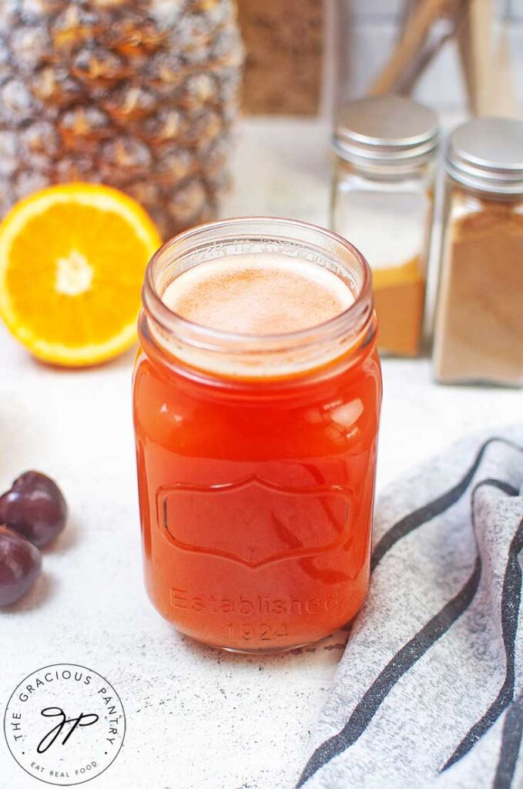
Between the glass mason jar at x=257, y=452 and the jar mouth at x=257, y=241, the one that would be longer end to end is the glass mason jar.
At its longest, the metal spice jar lid at x=385, y=132 measures roughly 4.2 cm.
Straight-line distance, the metal spice jar lid at x=385, y=132 to the jar mouth at x=257, y=241: 13.8 cm.
Out of the glass mason jar at x=257, y=452 and the metal spice jar lid at x=385, y=132, the one further from the camera is the metal spice jar lid.
Side to side, the width of the glass mason jar at x=257, y=452 is about 7.3 cm.
The estimate for the length of the foam on juice at x=257, y=293 is 6.0 cm.
